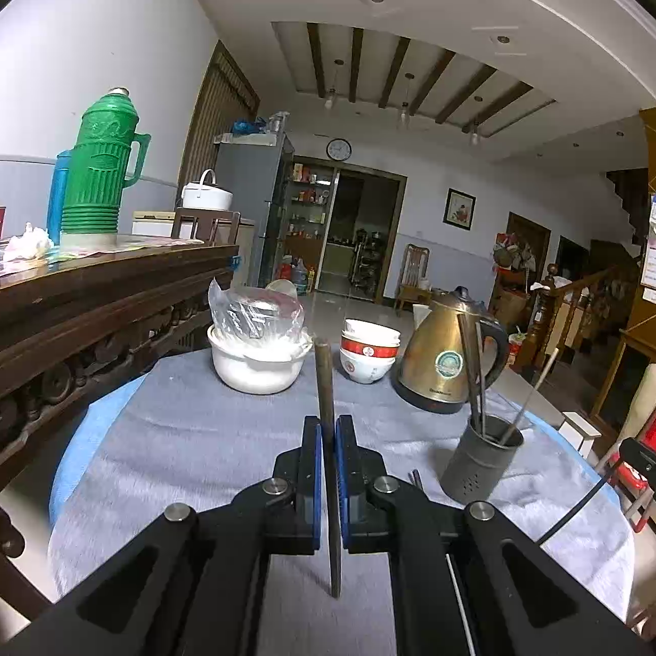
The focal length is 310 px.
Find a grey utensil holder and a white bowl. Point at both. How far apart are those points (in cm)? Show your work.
Grey utensil holder: at (479, 462), depth ≈ 31.4 cm
White bowl: at (245, 375), depth ≈ 48.3 cm
Gap across the image ≈ 31.8 cm
Depth gap = 48.3 − 31.4 = 16.9 cm
Total distance = √(gap across the image² + depth gap²) = √(31.8² + 16.9²) = 36.0 cm
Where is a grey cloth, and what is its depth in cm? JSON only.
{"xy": [189, 439], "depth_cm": 36.9}
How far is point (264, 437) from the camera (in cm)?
41.0
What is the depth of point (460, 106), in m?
2.601
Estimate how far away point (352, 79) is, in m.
2.506
